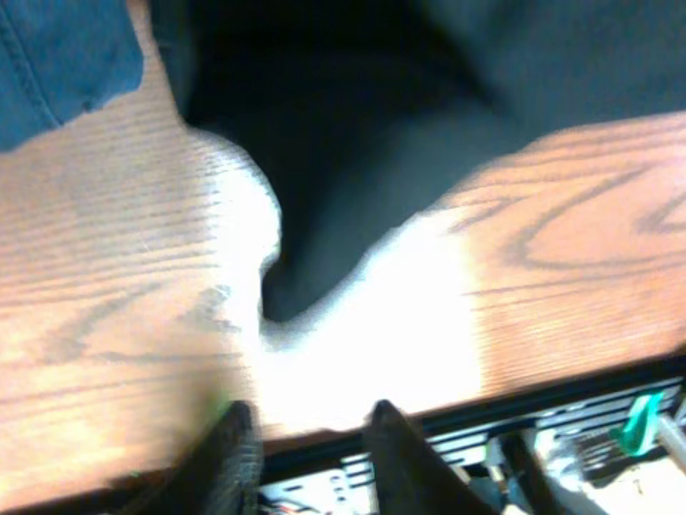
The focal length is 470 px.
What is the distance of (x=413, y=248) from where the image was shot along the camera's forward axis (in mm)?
295

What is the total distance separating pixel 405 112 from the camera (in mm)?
210

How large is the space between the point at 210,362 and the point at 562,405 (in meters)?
0.296

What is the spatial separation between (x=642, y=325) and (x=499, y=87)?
267mm

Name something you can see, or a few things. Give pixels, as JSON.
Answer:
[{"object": "black cloth", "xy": [323, 170]}]

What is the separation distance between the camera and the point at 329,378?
13.96 inches

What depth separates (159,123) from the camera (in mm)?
218

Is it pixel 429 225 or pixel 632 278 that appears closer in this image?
pixel 429 225

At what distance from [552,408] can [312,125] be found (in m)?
0.340

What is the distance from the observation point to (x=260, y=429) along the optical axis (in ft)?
1.235

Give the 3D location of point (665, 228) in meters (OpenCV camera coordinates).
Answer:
(0.219, -0.020, 0.328)

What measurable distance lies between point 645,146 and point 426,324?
0.567 feet

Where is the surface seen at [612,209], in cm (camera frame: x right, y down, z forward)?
(17.3, -3.1, 30.9)

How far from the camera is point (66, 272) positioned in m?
0.255

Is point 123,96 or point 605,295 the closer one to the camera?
point 123,96

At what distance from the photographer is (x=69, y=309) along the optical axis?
0.270 m

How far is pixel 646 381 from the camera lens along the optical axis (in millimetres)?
413

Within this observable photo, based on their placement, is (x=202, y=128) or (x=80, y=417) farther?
(x=80, y=417)
